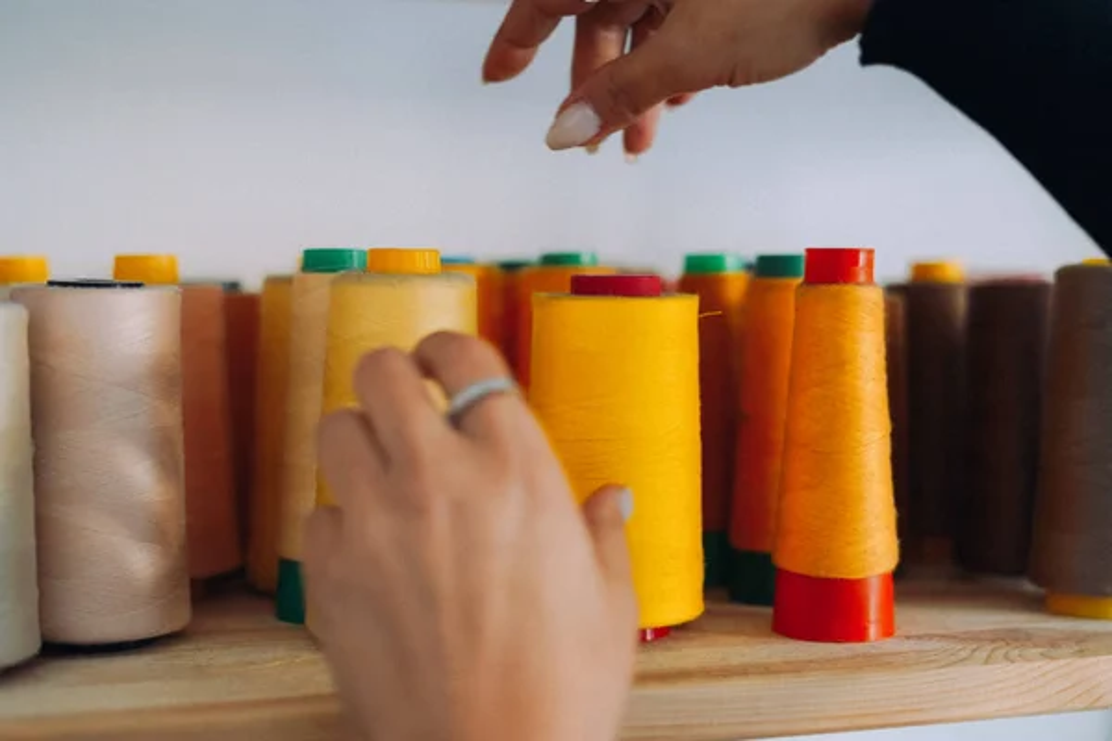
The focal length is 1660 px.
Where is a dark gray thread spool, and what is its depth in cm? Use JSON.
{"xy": [1003, 423], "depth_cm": 68.8}
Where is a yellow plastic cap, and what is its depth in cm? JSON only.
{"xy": [403, 262], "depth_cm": 60.0}
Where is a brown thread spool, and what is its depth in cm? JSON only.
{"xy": [106, 460], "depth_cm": 57.0}
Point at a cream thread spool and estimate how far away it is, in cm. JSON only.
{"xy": [304, 415], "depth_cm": 62.0}
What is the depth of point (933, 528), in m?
0.703
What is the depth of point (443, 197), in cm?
83.0
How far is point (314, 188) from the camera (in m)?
0.808
